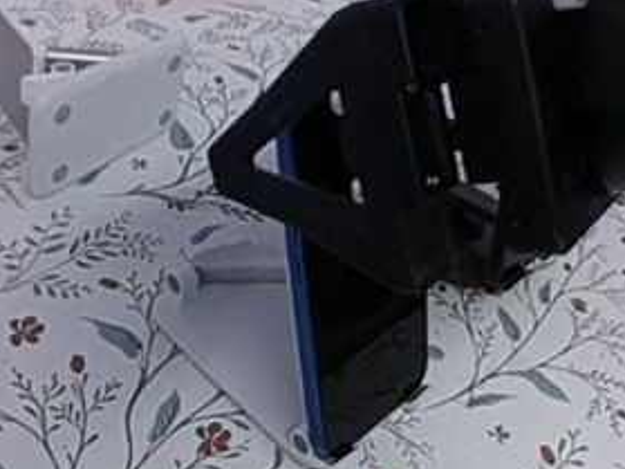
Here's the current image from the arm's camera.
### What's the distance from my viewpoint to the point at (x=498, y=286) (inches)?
15.8 in

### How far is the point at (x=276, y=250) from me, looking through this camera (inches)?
15.5 in

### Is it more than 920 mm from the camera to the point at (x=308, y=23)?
no

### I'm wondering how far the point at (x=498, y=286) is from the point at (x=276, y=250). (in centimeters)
12.0 cm

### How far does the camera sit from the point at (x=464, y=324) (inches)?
15.3 in

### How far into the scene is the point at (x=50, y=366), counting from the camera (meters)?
0.307 m

